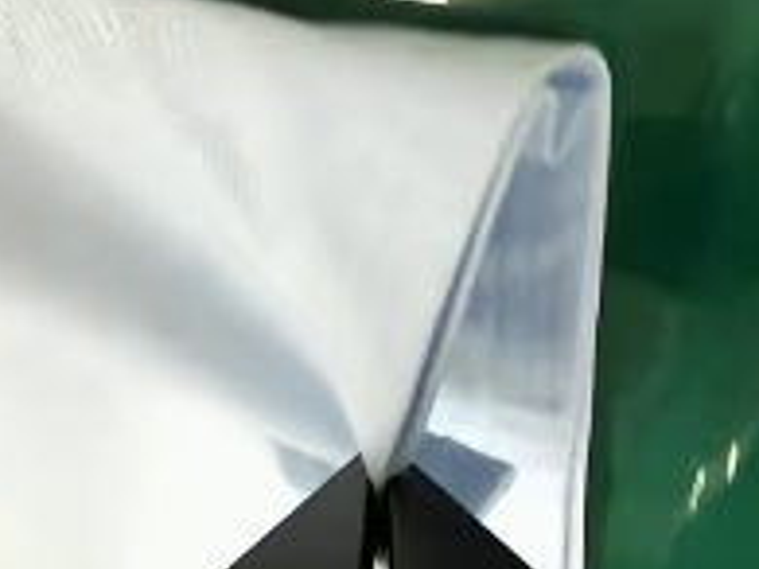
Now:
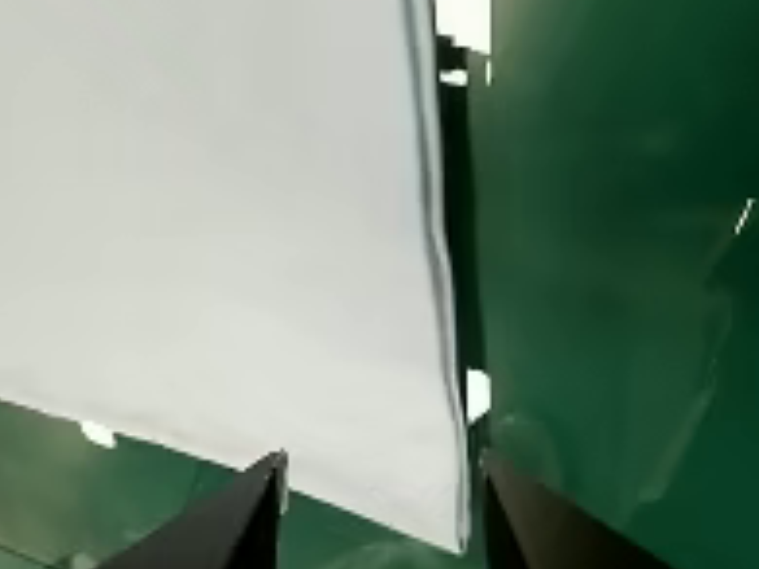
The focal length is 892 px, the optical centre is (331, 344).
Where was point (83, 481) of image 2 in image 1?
out of view
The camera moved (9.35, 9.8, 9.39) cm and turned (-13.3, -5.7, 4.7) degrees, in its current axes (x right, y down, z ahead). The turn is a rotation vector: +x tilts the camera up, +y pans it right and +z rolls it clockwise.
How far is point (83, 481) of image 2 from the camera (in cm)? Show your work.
Same point in image 1: out of view, so can't triangulate
Estimated depth ≈ 36.6 cm
